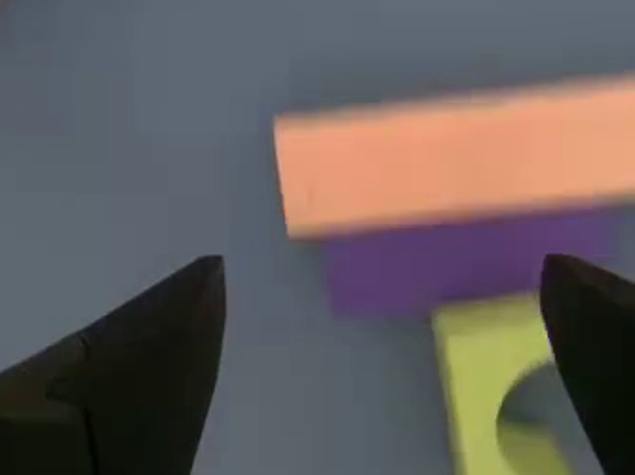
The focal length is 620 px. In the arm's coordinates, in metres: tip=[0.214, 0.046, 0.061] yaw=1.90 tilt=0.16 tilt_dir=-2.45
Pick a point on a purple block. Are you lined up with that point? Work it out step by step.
Purple block: at (474, 265)
Going straight down, the gripper lands at: (373, 197)
Offset right in the image: about 0.031 m
Offset up in the image: about -0.022 m
Image right, in the arm's axes = (cos(yaw), sin(yaw)) = (cos(1.90), sin(1.90)) = (-0.323, 0.946)
Image up, in the arm's axes = (-sin(yaw), cos(yaw)) = (-0.946, -0.323)
Move = offset right * image right + offset up * image up = 0.031 * (-0.323, 0.946) + (-0.022) * (-0.946, -0.323) = (0.011, 0.036) m
Target = tip + move = (0.214, 0.046) + (0.011, 0.036) = (0.225, 0.082) m
Distance to move = sqrt(0.011^2 + 0.036^2) = 0.038 m
Lined up (within 0.02 m)? 0.038 >= 0.02, so no
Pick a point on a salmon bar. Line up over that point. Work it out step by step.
Salmon bar: at (510, 147)
Going straight down, the gripper lands at: (373, 197)
Offset right in the image: about 0.036 m
Offset up in the image: about 0.014 m
Image right, in the arm's axes = (cos(yaw), sin(yaw)) = (cos(1.90), sin(1.90)) = (-0.323, 0.946)
Image up, in the arm's axes = (-sin(yaw), cos(yaw)) = (-0.946, -0.323)
Move = offset right * image right + offset up * image up = 0.036 * (-0.323, 0.946) + 0.014 * (-0.946, -0.323) = (-0.025, 0.030) m
Target = tip + move = (0.214, 0.046) + (-0.025, 0.030) = (0.189, 0.076) m
Distance to move = sqrt((-0.025)^2 + 0.030^2) = 0.039 m
Lined up before the move (within 0.02 m)? 0.039 >= 0.02, so no
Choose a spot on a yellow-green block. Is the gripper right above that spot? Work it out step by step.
Yellow-green block: at (476, 365)
Going straight down, the gripper lands at: (373, 197)
Offset right in the image: about 0.028 m
Offset up in the image: about -0.044 m
Image right, in the arm's axes = (cos(yaw), sin(yaw)) = (cos(1.90), sin(1.90)) = (-0.323, 0.946)
Image up, in the arm's axes = (-sin(yaw), cos(yaw)) = (-0.946, -0.323)
Move = offset right * image right + offset up * image up = 0.028 * (-0.323, 0.946) + (-0.044) * (-0.946, -0.323) = (0.033, 0.041) m
Target = tip + move = (0.214, 0.046) + (0.033, 0.041) = (0.247, 0.087) m
Distance to move = sqrt(0.033^2 + 0.041^2) = 0.053 m
Lined up (within 0.02 m)? 0.053 >= 0.02, so no
